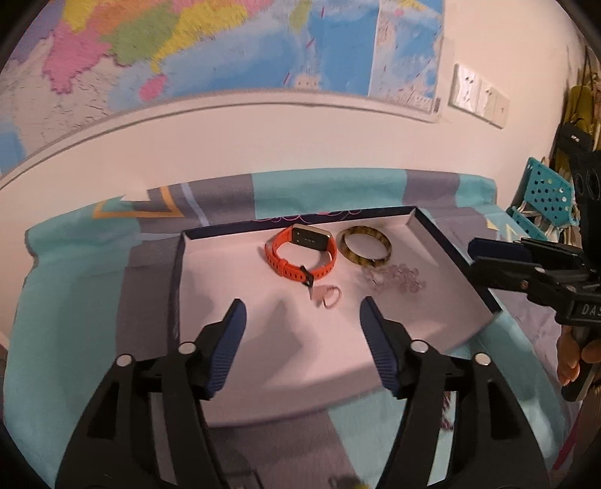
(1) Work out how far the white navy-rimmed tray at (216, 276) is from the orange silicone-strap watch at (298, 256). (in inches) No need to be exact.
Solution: approximately 3 in
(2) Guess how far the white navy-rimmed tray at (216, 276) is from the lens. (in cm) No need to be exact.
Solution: approximately 22 cm
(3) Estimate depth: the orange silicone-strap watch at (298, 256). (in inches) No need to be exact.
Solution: approximately 10 in
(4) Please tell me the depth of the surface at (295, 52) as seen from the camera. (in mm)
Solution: approximately 206 mm
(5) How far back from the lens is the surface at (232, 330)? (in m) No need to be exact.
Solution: approximately 0.09 m
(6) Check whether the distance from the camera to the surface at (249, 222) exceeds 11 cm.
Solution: yes
